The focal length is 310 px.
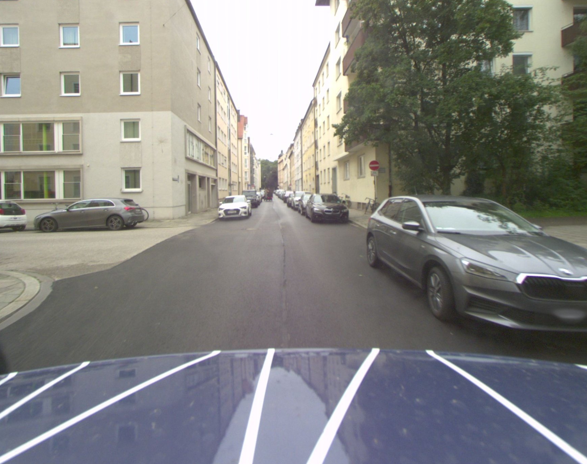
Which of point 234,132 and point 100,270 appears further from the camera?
point 234,132

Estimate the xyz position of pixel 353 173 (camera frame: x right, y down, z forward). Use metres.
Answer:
(4.41, -4.46, 23.30)

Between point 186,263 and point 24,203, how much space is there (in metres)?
15.7

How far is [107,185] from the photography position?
16.5m

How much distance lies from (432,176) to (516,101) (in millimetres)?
4205

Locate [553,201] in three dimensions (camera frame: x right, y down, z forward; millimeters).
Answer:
(11995, -1505, 15215)

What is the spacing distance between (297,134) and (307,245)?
196 ft

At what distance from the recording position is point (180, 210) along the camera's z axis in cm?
1835

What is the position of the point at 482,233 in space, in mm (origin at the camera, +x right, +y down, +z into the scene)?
(3066, -5, 5331)

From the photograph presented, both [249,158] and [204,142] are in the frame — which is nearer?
[204,142]

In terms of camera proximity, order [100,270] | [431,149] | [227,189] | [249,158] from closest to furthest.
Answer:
[100,270] < [431,149] < [227,189] < [249,158]

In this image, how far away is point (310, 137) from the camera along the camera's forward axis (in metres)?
46.3

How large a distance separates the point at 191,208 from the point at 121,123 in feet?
24.9

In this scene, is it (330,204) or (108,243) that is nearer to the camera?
(108,243)

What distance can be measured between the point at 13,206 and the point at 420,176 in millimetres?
19405

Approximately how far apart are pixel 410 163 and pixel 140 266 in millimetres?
11990

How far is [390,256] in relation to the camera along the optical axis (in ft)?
17.3

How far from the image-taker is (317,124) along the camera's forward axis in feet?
126

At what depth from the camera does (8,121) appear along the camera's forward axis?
15.6 m

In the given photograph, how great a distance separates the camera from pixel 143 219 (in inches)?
540

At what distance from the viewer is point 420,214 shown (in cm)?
475

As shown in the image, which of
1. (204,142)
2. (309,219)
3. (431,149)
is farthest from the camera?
(204,142)

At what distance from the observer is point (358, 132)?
15610 mm
